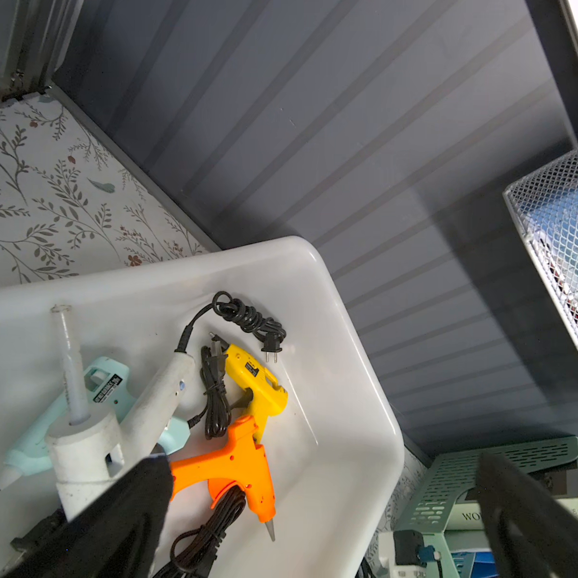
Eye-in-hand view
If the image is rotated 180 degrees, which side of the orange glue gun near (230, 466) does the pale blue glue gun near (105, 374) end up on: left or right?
right
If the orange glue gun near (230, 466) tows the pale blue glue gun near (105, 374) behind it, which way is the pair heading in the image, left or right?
right
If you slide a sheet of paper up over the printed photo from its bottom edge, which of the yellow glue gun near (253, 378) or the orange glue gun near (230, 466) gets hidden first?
the orange glue gun
